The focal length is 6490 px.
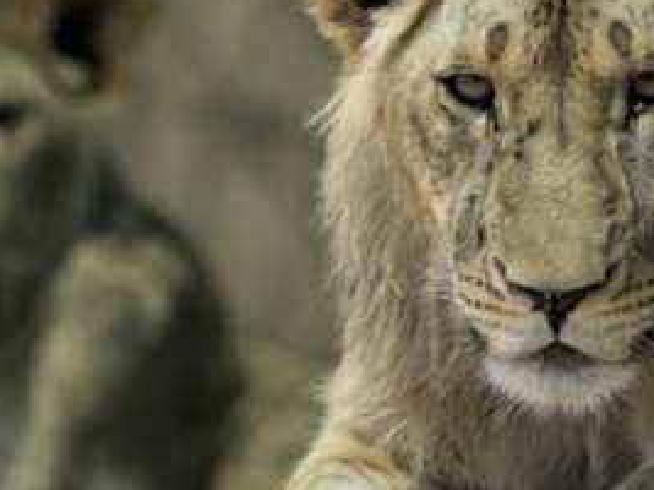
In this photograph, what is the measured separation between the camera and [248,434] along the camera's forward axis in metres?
11.1

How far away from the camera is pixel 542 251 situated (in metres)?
5.52

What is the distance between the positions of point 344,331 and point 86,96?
16.0 ft

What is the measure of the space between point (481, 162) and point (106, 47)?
561 cm

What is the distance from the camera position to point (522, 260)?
554 centimetres

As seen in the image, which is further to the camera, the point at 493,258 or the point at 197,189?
the point at 197,189

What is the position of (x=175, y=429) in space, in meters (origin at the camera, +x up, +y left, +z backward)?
(-0.32, 0.26, -11.14)

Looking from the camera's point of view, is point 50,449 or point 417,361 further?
point 50,449

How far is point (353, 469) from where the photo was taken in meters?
6.26

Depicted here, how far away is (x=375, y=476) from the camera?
625 cm

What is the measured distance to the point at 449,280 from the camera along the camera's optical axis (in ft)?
19.5

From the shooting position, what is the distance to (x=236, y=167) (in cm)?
1162

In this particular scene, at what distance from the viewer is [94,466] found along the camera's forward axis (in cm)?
1101

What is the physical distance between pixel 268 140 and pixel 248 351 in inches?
15.0

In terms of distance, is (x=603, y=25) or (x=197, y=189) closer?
(x=603, y=25)

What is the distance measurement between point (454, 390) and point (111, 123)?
5512 mm

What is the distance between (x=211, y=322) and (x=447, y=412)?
16.1 ft

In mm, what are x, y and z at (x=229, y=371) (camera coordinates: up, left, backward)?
(-217, 168, -11139)

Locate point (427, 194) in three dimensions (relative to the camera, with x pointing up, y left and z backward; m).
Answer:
(0.05, -0.09, -6.01)

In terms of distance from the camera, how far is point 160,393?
1111 centimetres

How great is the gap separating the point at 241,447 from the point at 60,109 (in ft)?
2.24
